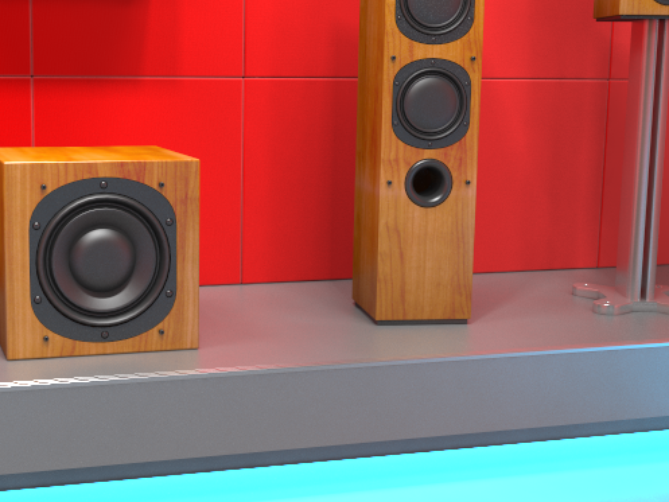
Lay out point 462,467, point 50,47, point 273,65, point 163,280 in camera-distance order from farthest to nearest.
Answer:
point 273,65, point 50,47, point 462,467, point 163,280

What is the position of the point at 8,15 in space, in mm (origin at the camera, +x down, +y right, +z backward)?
(-524, -723, -2605)

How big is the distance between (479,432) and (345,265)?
0.65 metres

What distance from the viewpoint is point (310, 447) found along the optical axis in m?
2.39

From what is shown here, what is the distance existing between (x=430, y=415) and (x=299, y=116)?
94 centimetres

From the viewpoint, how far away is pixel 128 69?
2.72 metres

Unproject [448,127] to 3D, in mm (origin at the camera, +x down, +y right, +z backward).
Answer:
(-252, 230, -2456)

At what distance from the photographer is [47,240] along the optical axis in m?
2.10

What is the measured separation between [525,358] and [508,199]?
91 cm

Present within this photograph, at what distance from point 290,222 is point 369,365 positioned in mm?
817

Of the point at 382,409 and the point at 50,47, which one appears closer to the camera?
the point at 382,409

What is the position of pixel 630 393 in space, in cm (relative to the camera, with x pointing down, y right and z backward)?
(28, 58, -240)

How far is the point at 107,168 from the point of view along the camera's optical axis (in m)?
2.13

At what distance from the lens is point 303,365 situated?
2.14 m

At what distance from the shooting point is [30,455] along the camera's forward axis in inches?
77.7

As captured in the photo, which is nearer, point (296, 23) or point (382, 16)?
point (382, 16)

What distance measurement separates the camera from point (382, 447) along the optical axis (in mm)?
2446

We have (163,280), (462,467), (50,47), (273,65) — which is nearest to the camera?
(163,280)

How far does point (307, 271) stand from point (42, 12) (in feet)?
2.93

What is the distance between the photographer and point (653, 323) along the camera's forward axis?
259 centimetres

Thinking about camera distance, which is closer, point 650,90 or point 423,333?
point 423,333

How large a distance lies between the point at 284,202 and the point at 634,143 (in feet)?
2.68

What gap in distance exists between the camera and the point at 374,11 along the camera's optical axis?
247cm
